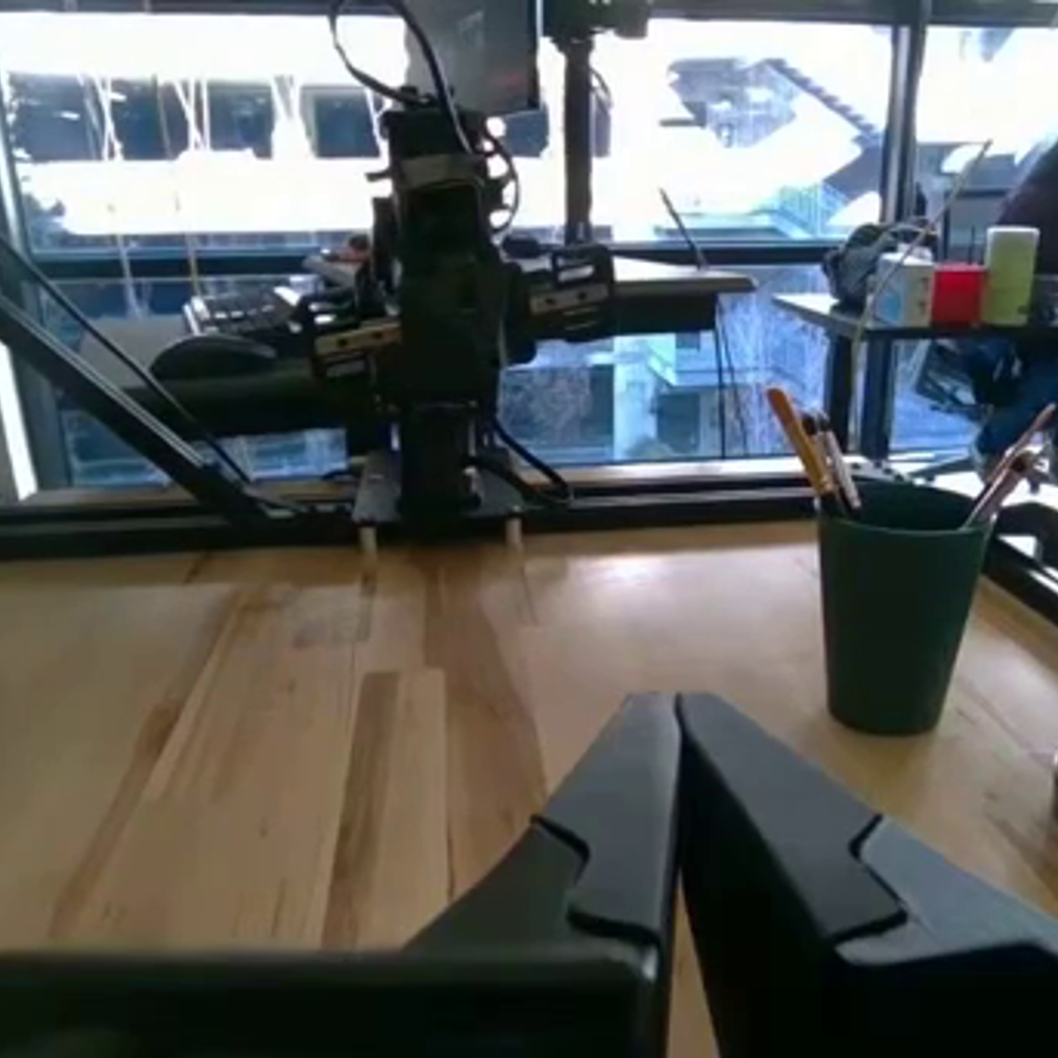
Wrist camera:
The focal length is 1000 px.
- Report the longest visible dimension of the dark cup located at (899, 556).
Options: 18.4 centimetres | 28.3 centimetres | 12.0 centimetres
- 12.0 centimetres
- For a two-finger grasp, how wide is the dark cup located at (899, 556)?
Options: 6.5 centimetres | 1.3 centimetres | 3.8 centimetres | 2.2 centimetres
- 6.5 centimetres
